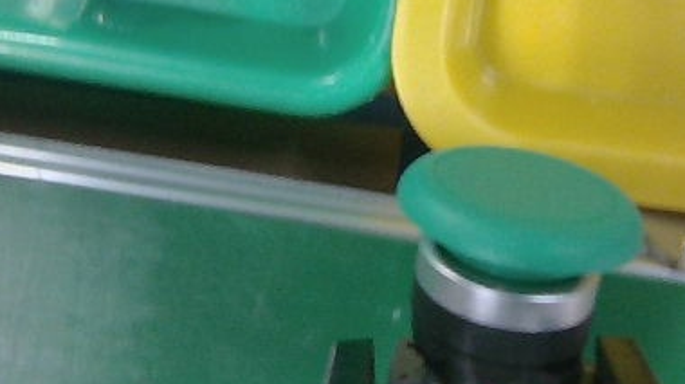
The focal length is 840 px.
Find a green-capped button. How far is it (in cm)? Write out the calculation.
Pixel: (523, 217)
Edge pixels: (406, 213), (639, 213)
Span in the image = 639 - 406 = 233 px
Actual span: about 3.8 cm
Distance = focal length * actual span / span in the image = 840 * 3.8 / 233 = 13.7 cm
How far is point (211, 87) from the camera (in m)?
0.221
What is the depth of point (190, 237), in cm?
18.2
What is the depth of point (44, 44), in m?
0.219
